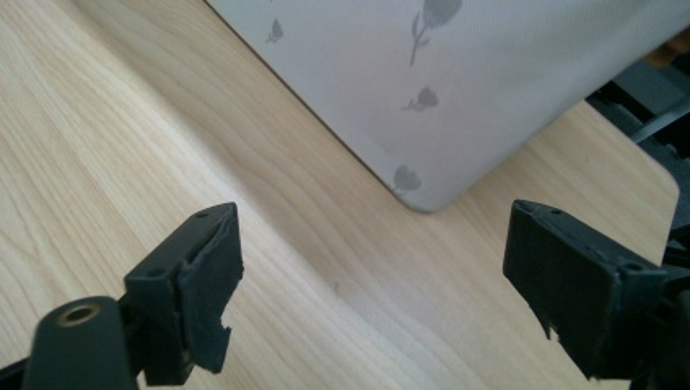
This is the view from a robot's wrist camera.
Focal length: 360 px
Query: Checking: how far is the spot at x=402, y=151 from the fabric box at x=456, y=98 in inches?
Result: around 2.0in
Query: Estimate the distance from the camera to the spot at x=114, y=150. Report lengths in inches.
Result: around 7.7in
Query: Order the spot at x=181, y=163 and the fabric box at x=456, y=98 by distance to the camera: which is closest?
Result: the fabric box at x=456, y=98
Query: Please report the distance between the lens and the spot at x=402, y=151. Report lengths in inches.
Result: around 8.4in
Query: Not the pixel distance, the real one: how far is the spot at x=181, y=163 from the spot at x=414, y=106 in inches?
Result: around 5.4in
